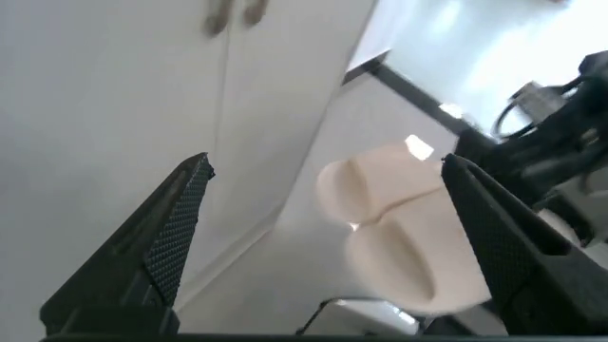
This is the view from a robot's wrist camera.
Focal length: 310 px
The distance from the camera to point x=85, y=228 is 11in.
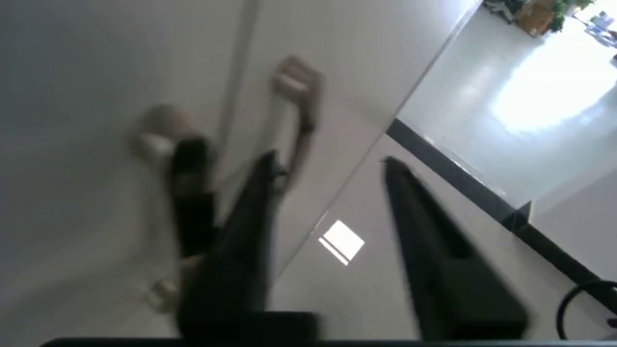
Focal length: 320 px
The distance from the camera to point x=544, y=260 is 47in.
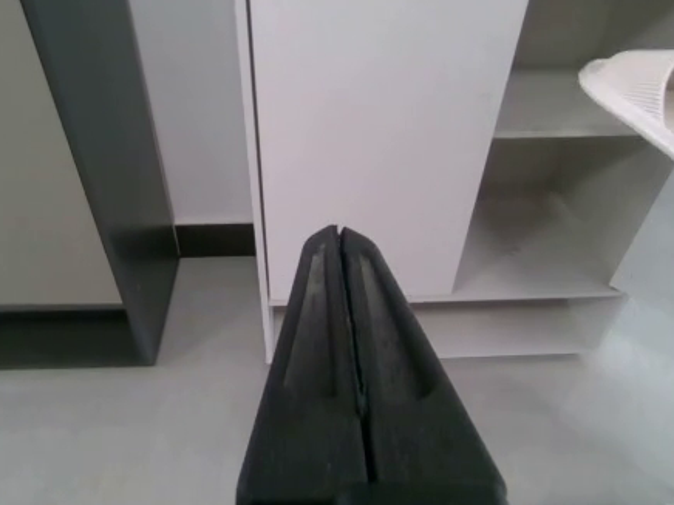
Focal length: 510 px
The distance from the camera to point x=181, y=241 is 39in.
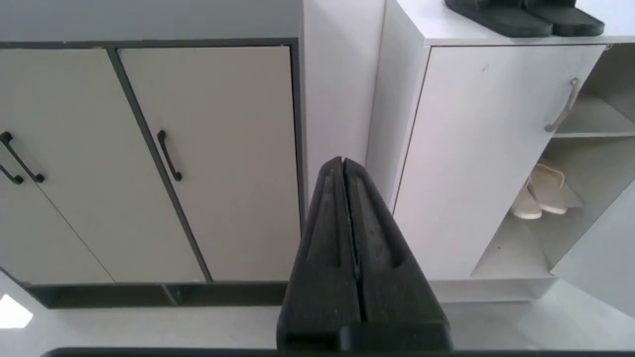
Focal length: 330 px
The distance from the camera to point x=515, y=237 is 40in.
